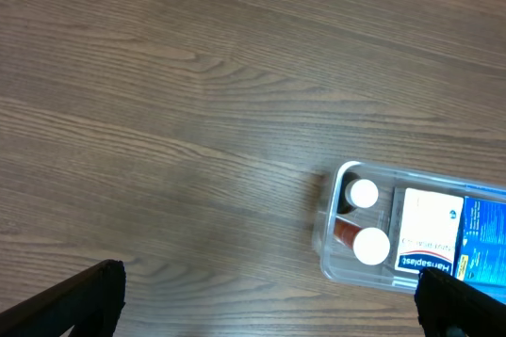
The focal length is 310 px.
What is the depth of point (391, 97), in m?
0.445
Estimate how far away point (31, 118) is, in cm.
39.1
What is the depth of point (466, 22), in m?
0.465
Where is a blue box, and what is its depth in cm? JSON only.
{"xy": [489, 220], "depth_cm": 40.4}
